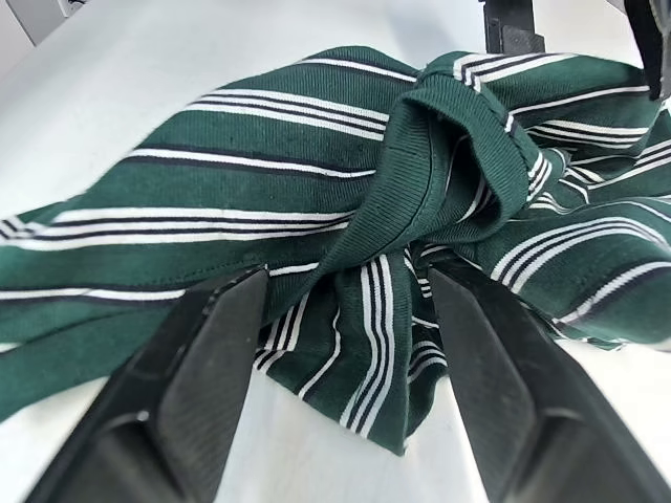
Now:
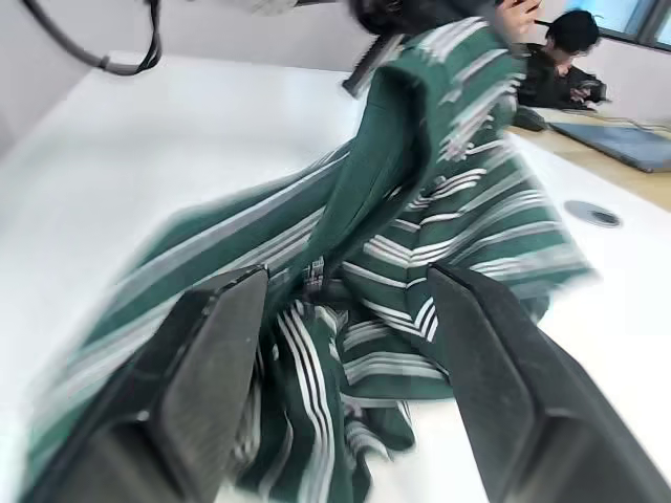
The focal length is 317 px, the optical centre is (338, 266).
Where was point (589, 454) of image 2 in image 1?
on the gripper
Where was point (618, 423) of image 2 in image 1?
on the gripper
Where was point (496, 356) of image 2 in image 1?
on the gripper
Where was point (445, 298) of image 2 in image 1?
on the gripper
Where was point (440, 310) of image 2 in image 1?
on the gripper
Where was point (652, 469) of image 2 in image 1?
on the gripper
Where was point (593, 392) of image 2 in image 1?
on the gripper
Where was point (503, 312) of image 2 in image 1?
on the gripper
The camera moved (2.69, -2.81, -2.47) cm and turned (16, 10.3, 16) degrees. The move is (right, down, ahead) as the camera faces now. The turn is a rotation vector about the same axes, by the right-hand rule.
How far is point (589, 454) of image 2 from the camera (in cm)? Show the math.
In image 1: it moves with the camera, so can't triangulate
Estimated depth ≈ 4.8 cm
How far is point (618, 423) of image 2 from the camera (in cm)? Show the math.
In image 1: it moves with the camera, so can't triangulate
Estimated depth ≈ 4.9 cm
